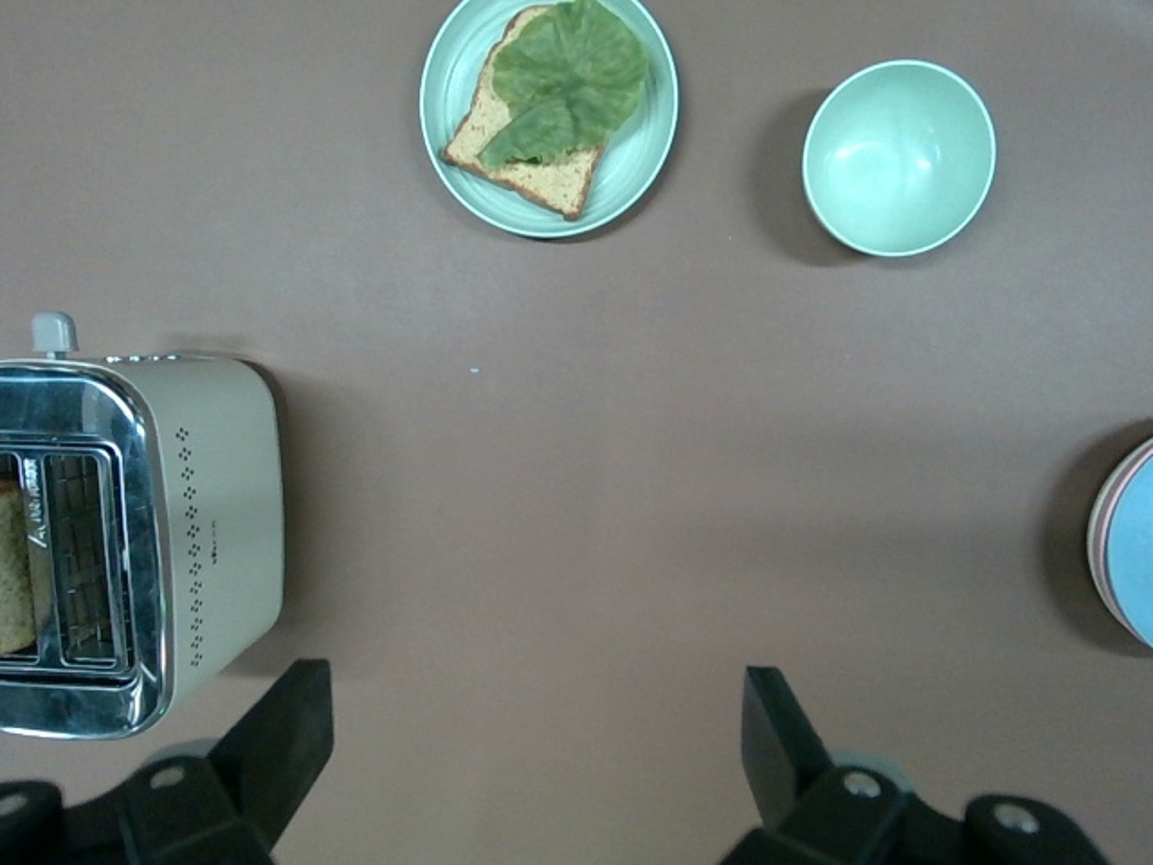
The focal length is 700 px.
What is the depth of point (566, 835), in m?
0.633
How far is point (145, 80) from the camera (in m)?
0.569
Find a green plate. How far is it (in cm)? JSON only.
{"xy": [631, 163], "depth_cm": 55.1}
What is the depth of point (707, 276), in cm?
56.4
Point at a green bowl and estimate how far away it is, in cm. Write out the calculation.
Position in the image: (898, 161)
Opposite edges: (898, 60), (898, 254)
Apparent span = 254 - 60 = 194 px
True span: about 13.8 cm
Depth = focal length * true span / apparent span = 700 * 13.8 / 194 = 49.8 cm
